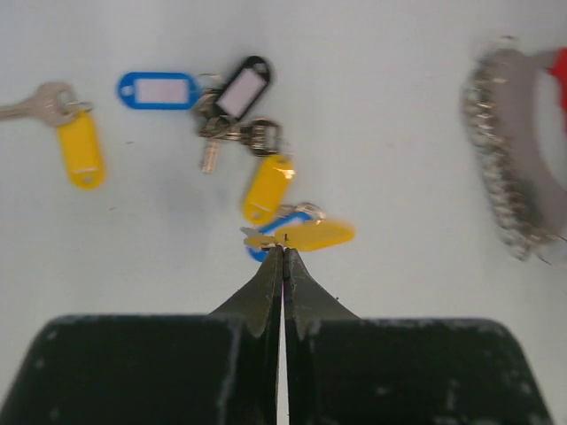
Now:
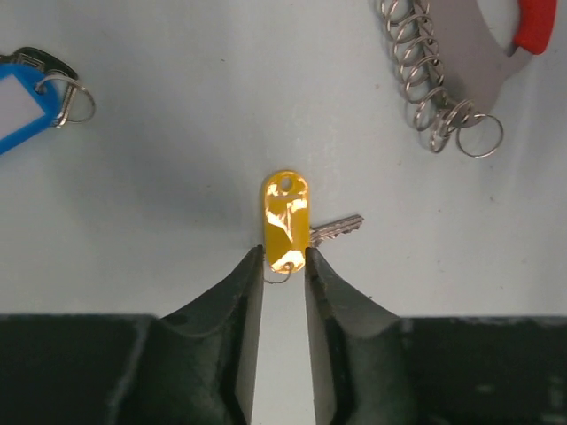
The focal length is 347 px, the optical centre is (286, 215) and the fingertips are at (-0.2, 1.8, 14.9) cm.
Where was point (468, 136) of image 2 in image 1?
[548, 251]
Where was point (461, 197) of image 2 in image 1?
[544, 295]
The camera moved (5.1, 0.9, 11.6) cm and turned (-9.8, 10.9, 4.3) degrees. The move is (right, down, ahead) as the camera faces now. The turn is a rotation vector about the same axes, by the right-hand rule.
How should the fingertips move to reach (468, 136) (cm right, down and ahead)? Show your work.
Same point in image 1: (548, 251)
Lens distortion: small
With the camera's turn undone = (548, 251) rotated by (9.8, -10.9, -4.3) degrees = (456, 175)
Shift in y = 175 - 136 = 39 px
Pixels from centre = 175 - 215 = -40 px
Depth = (focal length × move down - pixels from centre × move ahead) / shift = (347 × 0.9 - (-40) × 11.6) / 39 = (312.3 - (-464)) / 39 = 776.3 / 39 = 19.9 cm
Right of the camera ≈ 10.6 cm
Down from the camera ≈ -4.6 cm
From the fingertips = (right, down, depth) - fingertips = (10.6, -4.6, 19.9) - (-0.2, 1.8, 14.9) = (10.8, -6.4, 5.0) cm
Between the fingers? no
